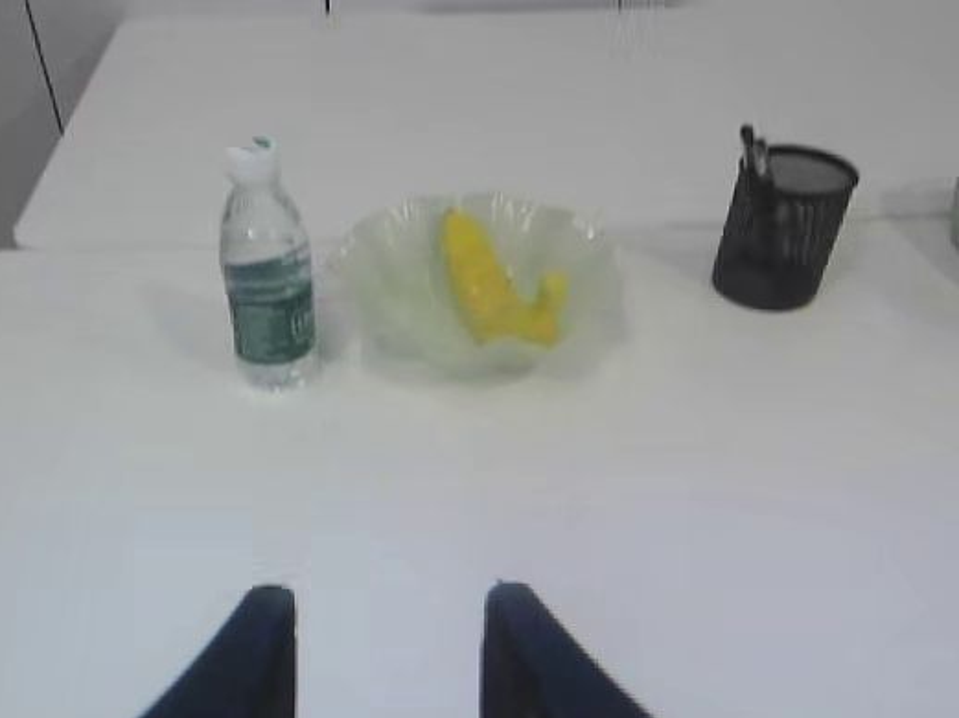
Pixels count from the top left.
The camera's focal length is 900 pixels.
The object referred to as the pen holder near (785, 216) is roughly 13 centimeters long.
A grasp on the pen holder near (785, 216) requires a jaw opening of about 8 centimeters.
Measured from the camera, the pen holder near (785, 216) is 65 centimeters away.
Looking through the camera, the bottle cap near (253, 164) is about 54 centimeters away.
